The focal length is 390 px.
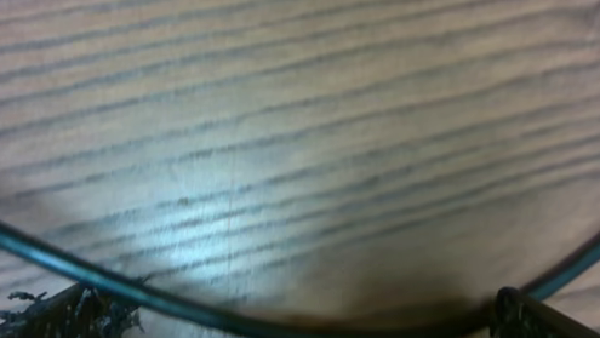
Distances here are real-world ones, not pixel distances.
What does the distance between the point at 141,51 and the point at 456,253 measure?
10.5 cm

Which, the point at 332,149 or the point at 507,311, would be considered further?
the point at 332,149

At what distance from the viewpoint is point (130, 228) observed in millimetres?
103

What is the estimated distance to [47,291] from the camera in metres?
0.099

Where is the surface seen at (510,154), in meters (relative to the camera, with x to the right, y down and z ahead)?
(0.060, -0.004, 0.111)

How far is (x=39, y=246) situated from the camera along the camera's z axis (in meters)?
0.097

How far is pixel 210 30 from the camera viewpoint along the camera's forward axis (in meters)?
0.117

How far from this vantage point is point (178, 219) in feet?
0.342

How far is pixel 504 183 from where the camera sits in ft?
0.357

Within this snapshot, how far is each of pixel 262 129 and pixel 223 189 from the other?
20 millimetres

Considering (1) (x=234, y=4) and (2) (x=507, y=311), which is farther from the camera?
(1) (x=234, y=4)

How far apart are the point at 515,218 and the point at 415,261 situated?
0.100 ft

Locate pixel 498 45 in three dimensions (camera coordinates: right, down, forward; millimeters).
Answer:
(61, -38, 118)

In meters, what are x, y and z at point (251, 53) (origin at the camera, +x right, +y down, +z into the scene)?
(-0.014, -0.034, 0.115)

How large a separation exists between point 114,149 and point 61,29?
0.042 metres

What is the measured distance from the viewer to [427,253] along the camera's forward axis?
0.104 meters

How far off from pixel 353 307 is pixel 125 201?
0.215ft

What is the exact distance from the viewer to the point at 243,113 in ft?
0.365

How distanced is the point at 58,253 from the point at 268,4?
90mm

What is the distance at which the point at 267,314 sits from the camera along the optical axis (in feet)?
0.327
